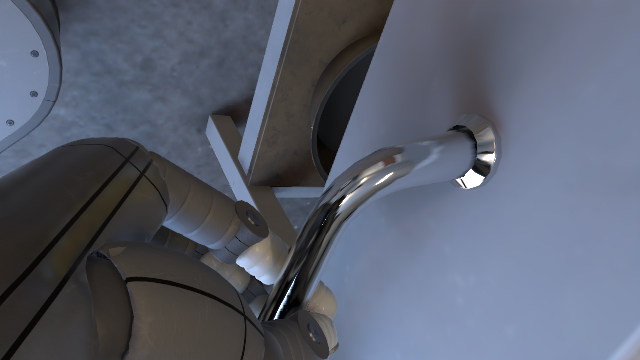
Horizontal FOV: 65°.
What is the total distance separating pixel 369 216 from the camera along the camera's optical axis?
0.579ft

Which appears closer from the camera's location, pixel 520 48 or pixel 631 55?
pixel 631 55

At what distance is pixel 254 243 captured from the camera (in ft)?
0.453

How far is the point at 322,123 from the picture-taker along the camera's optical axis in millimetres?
793

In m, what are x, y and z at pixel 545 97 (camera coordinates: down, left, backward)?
(-0.019, -0.053, -0.117)

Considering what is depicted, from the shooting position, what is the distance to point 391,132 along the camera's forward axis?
0.167m

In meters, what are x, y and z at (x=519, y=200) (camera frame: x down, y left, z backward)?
(0.005, -0.049, -0.123)

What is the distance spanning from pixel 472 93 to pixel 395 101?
0.033 metres

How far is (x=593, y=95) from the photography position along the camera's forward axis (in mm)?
107

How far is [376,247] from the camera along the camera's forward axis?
0.567ft

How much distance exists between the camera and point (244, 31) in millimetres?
915

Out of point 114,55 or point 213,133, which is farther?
point 213,133

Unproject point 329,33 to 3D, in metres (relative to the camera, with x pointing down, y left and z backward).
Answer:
(-0.207, -0.013, -0.708)

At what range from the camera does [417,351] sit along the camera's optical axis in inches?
6.05

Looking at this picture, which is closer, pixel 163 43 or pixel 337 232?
pixel 337 232

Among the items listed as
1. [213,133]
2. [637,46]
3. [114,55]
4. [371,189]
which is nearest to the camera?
[637,46]

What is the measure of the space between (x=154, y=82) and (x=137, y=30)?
0.099 m

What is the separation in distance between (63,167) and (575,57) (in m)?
0.107

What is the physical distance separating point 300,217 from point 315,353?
113.9 centimetres

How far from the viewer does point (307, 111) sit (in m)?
0.771

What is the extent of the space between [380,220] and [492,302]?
51mm

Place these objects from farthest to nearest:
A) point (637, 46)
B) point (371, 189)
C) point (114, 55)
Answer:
point (114, 55), point (371, 189), point (637, 46)

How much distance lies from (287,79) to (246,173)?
0.191 m
